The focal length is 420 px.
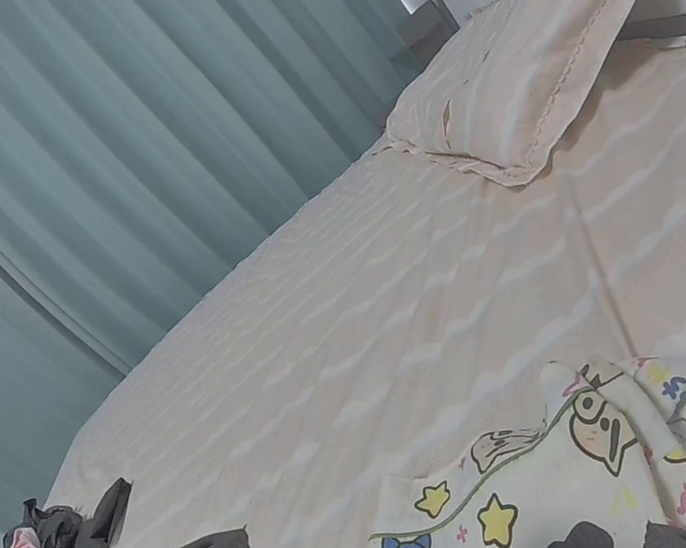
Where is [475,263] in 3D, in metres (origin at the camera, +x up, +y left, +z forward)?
(0.011, -0.119, 0.368)

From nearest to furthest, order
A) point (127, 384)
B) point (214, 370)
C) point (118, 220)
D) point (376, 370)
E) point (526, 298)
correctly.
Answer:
point (526, 298)
point (376, 370)
point (214, 370)
point (127, 384)
point (118, 220)

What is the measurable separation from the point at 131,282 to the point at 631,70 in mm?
1678

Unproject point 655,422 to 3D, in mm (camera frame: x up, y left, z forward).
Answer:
(-57, -122, 128)

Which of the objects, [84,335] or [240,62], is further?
[84,335]

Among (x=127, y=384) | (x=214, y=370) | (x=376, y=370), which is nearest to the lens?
(x=376, y=370)

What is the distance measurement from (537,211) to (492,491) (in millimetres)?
280

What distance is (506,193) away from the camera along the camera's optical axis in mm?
430

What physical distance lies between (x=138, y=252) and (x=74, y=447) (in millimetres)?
749

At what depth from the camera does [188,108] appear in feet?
4.743

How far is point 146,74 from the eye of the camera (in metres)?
1.387

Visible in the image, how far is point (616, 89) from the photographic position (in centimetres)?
43.7

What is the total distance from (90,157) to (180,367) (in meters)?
0.991

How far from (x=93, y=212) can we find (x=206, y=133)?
51.2 centimetres

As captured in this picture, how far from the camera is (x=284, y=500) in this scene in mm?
311

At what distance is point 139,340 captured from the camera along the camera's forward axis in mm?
1659

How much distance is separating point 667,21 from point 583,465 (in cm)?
67.1

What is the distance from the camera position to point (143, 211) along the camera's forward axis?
1528 mm

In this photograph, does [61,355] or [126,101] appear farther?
[61,355]

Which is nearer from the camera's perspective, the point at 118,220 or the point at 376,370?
the point at 376,370

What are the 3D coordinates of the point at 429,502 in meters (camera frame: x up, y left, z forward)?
(-0.122, -0.043, 0.201)

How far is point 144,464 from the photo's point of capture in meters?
0.633

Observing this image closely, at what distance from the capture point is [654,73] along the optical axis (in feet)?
1.324
